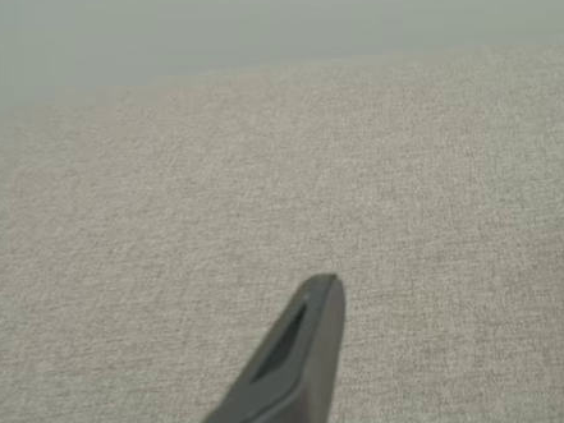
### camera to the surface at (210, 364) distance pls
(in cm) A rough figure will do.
22cm

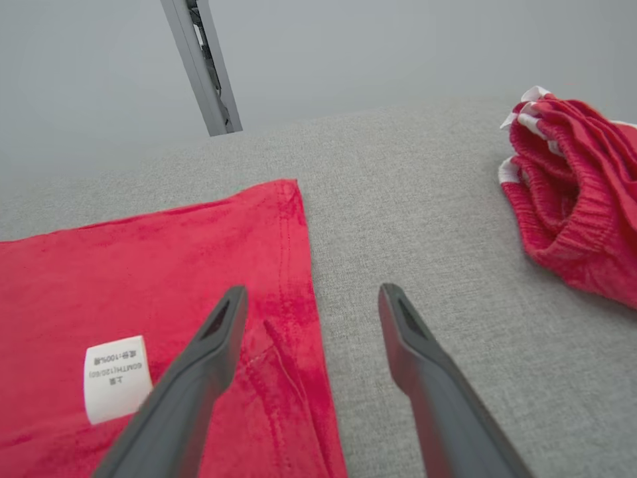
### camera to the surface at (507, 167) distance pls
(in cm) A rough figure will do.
22cm

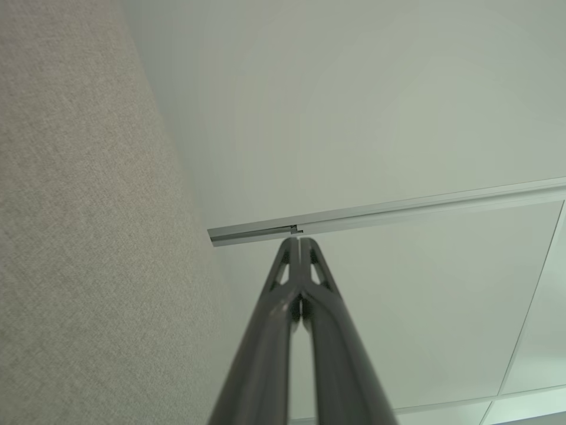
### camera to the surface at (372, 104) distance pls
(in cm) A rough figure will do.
52cm

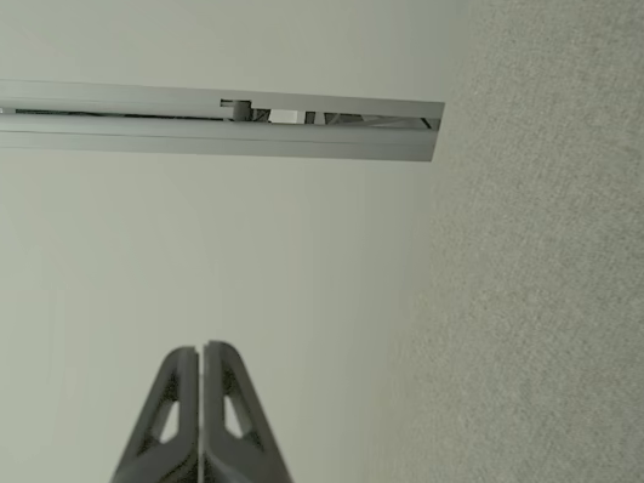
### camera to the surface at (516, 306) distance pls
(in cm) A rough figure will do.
28cm

